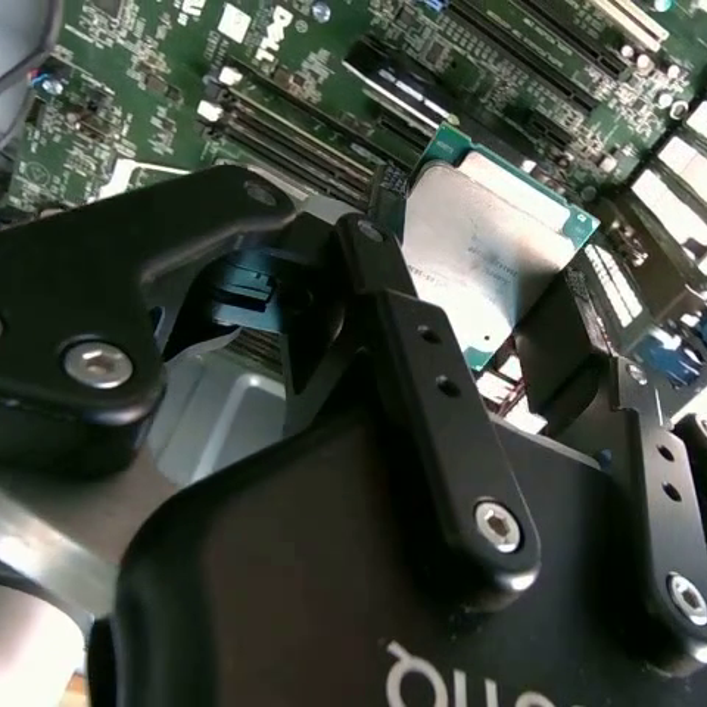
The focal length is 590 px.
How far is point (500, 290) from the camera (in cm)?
15.5
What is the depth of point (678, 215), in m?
0.266
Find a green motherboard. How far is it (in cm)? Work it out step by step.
Location: (156, 89)
Edges: (34, 106), (685, 106)
Apparent size = 685 - 34 = 651 px
True size ≈ 33.2 cm
Depth = focal length * true size / apparent size = 590 * 33.2 / 651 = 30.1 cm
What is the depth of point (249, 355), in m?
0.385
